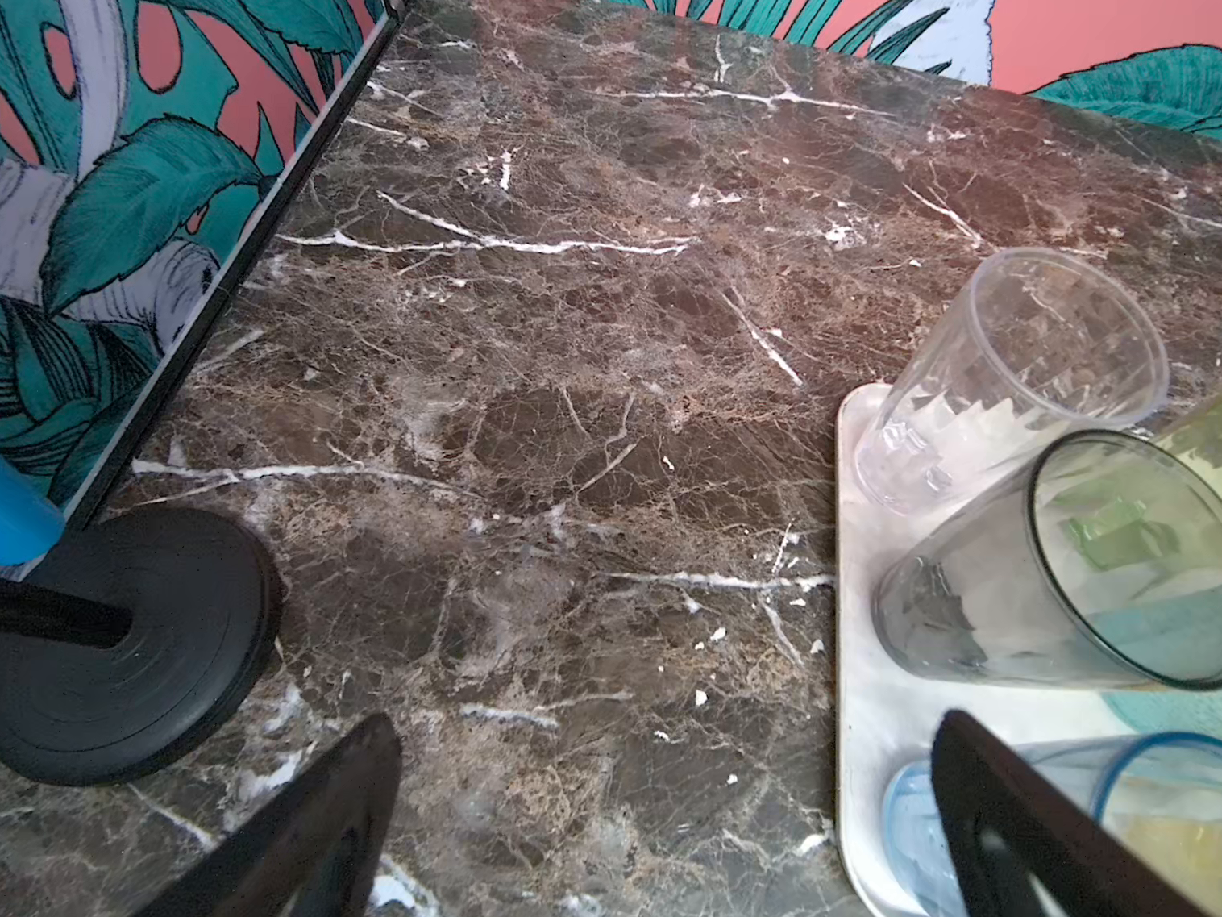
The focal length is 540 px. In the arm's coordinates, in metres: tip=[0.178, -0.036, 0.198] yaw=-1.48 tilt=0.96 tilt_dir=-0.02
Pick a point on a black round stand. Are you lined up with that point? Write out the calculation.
Black round stand: pixel (82, 714)
Spot straight below the gripper: (604, 740)
Error right in the image ≈ -0.222 m
Error up in the image ≈ 0.010 m
Image right, in the arm's axes = (cos(yaw), sin(yaw)) = (cos(-1.48), sin(-1.48)) = (0.091, -0.996)
Image up, in the arm's axes = (-sin(yaw), cos(yaw)) = (0.996, 0.091)
Move = error right × image right + error up × image up = -0.222 × (0.091, -0.996) + 0.010 × (0.996, 0.091) = (-0.010, 0.222) m
Target = tip + move = (0.178, -0.036) + (-0.010, 0.222) = (0.168, 0.186) m
Length of the move = √((-0.010)² + 0.222²) = 0.222 m
Lined up (within 0.02 m)? 0.222 ≥ 0.02, so no
